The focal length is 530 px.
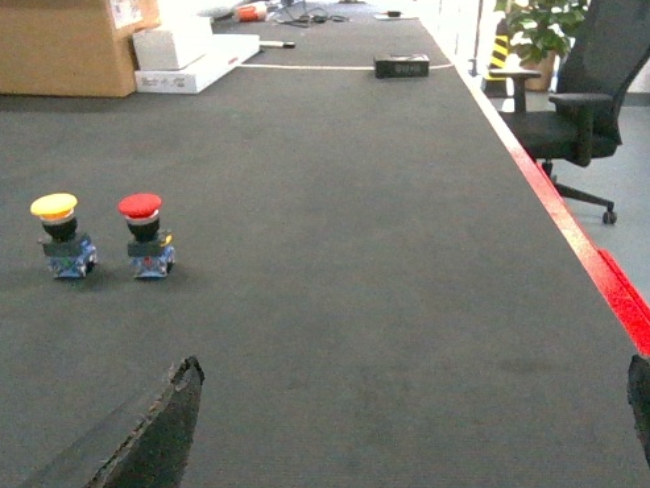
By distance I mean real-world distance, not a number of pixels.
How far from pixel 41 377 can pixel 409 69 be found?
3.641 feet

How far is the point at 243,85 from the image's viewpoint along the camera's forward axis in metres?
1.24

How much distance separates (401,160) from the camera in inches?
32.62

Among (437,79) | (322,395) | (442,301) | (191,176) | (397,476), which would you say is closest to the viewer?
(397,476)

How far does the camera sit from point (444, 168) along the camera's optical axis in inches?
31.45

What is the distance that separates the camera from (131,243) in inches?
20.16

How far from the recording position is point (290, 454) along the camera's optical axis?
34.2 cm

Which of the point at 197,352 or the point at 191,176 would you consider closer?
the point at 197,352

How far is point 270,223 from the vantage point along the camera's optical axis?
0.64 meters

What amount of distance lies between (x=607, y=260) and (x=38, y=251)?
609 millimetres

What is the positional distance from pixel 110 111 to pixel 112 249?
1.923ft

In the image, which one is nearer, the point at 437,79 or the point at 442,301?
the point at 442,301

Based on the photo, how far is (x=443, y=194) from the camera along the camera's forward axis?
0.71 metres

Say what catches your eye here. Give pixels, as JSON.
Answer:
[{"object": "office chair", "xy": [599, 71]}]

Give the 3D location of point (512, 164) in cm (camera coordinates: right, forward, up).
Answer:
(29.0, 80.8, 12.4)

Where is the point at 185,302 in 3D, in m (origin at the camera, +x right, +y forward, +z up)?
(-0.127, 0.494, -0.054)

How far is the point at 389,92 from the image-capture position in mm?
1170

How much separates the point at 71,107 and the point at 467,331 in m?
0.96
